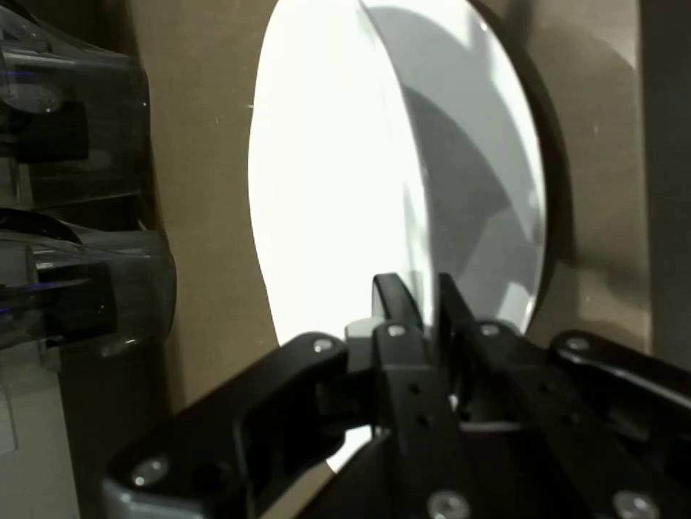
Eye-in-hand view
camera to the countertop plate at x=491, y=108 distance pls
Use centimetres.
Close to 18.0 cm.
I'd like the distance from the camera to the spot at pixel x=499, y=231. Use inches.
The depth is 7.2 in.
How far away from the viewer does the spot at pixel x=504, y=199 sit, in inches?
About 7.1 in.
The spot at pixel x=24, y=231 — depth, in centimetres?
Close to 43.9 cm.
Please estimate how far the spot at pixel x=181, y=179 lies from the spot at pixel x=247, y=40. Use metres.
That's roughly 0.180 m.
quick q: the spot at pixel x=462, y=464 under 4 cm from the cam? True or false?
False.
